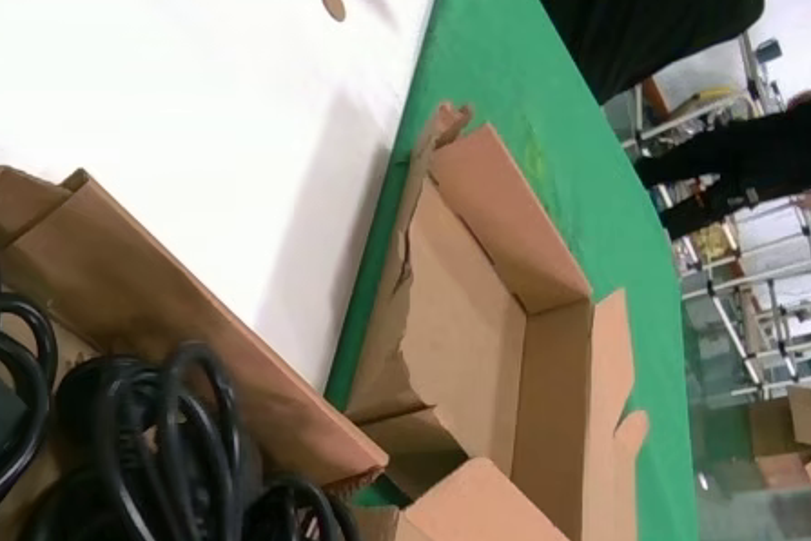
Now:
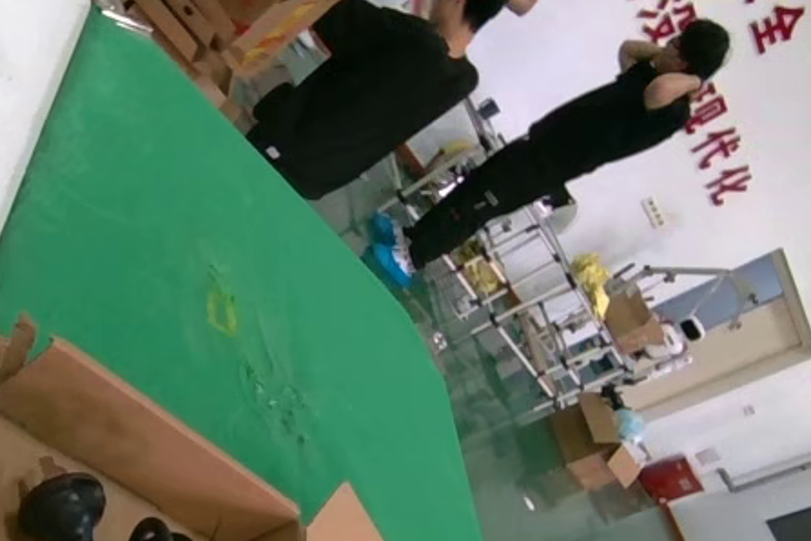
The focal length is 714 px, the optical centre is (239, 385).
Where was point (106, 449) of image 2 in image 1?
[482, 211]
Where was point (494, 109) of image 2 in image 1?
[775, 52]
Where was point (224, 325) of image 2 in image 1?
[534, 170]
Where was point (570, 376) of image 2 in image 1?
[785, 366]
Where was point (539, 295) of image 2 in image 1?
[772, 270]
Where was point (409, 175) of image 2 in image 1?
[650, 118]
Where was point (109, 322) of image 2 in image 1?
hidden
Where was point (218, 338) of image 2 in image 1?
[530, 178]
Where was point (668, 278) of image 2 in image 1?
out of view
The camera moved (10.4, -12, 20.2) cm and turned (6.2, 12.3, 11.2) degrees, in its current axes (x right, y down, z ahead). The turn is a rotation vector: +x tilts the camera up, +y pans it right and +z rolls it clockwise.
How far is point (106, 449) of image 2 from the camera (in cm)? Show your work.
Match in image 1: (482, 211)
Lens distortion: small
Corrected for the turn = (482, 211) rotated by (-6.2, -12.3, -11.2) degrees = (290, 270)
Shift in x = 290 - 106 = 184 px
Pixels from centre = 290 - 239 = 51 px
Depth = (focal length * move right - pixels from centre * move ahead) / shift = (714 * 10.4 - 51 * 20.2) / 184 = (7425.6 - 1030.2) / 184 = 6395.4 / 184 = 34.8 cm
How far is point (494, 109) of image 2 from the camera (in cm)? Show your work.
Match in image 1: (775, 52)
Lens distortion: small
Corrected for the turn = (775, 52) rotated by (-6.2, -12.3, -11.2) degrees = (496, 104)
Shift in y = 104 - 109 = -5 px, too small to triangulate
Depth by eye ≈ 443.8 cm
